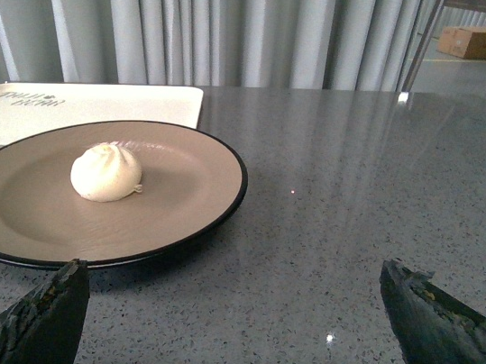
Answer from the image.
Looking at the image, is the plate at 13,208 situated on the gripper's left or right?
left
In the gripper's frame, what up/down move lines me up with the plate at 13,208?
down: 0.078 meters
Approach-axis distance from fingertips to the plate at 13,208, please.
0.151 meters
